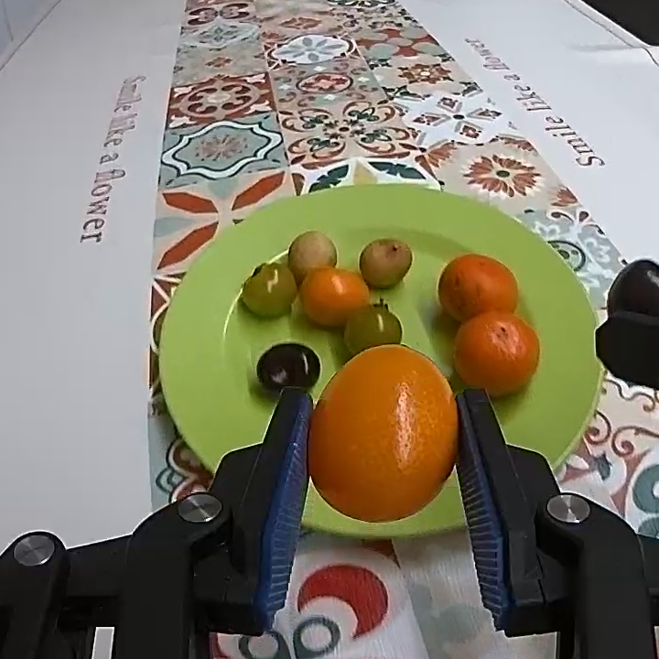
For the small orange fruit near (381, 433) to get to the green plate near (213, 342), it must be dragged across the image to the left.
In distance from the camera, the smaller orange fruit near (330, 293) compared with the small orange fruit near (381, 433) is farther.
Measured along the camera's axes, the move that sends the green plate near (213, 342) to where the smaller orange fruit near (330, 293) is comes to 5.7 cm right, 2.4 cm up and 0.9 cm forward.
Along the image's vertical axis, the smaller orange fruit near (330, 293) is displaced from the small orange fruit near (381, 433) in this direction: up.
